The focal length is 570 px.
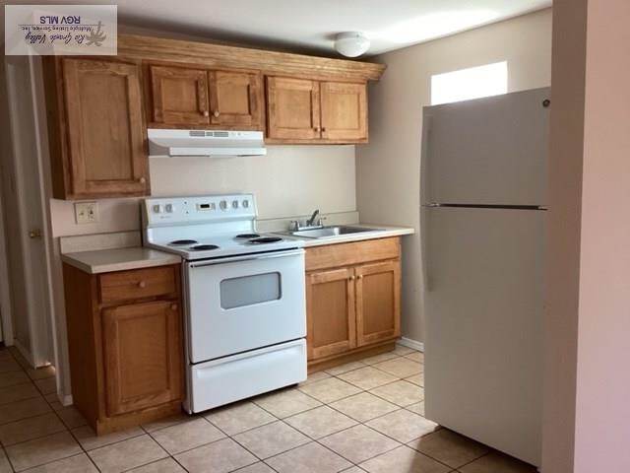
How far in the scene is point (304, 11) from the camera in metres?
2.97

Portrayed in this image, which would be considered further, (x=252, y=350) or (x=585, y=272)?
(x=252, y=350)

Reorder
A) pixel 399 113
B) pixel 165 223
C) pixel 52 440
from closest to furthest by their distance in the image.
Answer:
pixel 52 440 → pixel 165 223 → pixel 399 113

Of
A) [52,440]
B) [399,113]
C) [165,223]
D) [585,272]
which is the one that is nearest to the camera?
[585,272]

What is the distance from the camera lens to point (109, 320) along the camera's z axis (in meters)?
2.76

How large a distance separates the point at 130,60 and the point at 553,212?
7.71 feet

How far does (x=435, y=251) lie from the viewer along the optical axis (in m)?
2.69

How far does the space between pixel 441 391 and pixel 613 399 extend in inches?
39.6

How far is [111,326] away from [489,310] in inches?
70.2

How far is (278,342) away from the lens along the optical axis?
3.29 m

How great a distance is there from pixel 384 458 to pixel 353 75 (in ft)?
8.28

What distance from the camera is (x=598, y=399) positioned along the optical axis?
5.78 feet

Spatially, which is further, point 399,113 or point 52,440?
point 399,113

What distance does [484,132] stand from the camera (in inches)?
95.8

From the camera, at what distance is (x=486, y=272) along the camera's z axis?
2488 millimetres

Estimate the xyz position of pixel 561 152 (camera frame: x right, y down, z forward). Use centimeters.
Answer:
(69, -24, 160)

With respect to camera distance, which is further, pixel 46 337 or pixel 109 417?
pixel 46 337

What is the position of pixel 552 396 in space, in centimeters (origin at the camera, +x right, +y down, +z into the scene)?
(71, 48, 169)

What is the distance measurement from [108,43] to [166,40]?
1.00ft

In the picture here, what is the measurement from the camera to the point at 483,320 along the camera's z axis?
99.4 inches

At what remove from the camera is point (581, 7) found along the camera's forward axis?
151 centimetres

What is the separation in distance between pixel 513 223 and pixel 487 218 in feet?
0.41

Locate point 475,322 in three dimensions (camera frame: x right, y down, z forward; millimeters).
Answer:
(725, 388, 2562)
